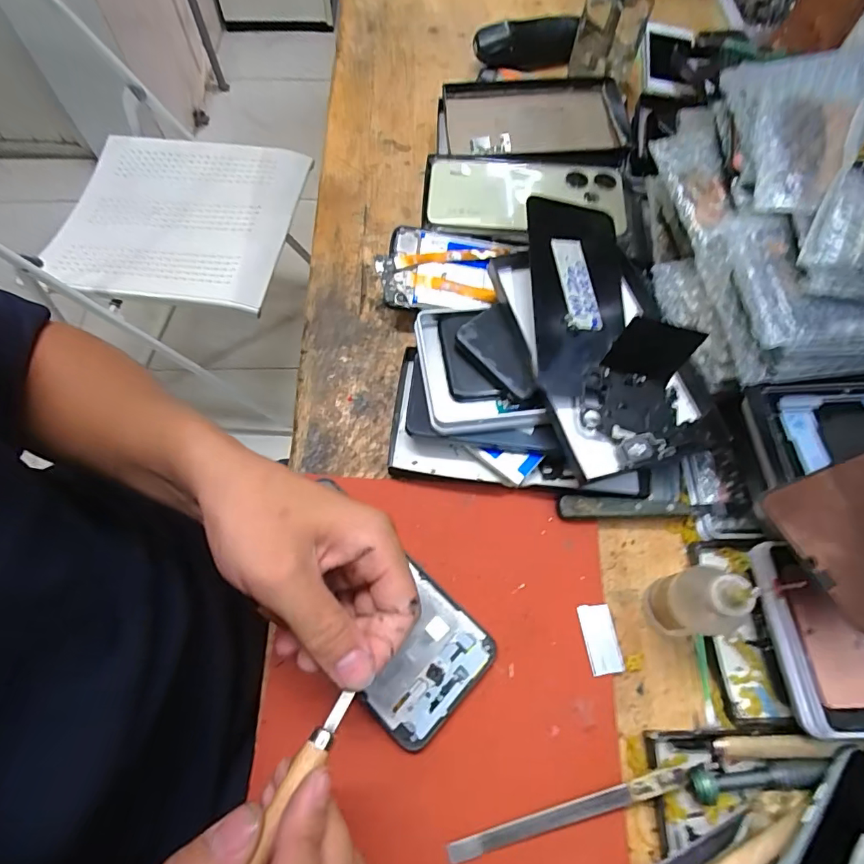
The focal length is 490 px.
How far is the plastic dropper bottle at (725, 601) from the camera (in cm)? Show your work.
Edges: (649, 585), (806, 585)
Real size parallel to the image plane ≈ 8.2 cm
Size in the image = 806 - 649 = 157 px
Distance from the camera = focal length · real size / size in the image = 490 · 8.2 / 157 = 25.6 cm
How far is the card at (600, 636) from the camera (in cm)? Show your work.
Edges: (591, 605), (610, 675)
Real size parallel to the image plane ≈ 4.5 cm
Size in the image = √((610 - 591)² + (675 - 605)²) = 73 px
Distance from the camera = focal length · real size / size in the image = 490 · 4.5 / 73 = 30.2 cm
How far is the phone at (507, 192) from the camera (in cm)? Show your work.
Edges: (427, 194), (626, 207)
Real size parallel to the image plane ≈ 17.7 cm
Size in the image = √((626 - 427)² + (207 - 194)²) = 199 px
Distance from the camera = focal length · real size / size in the image = 490 · 17.7 / 199 = 43.6 cm
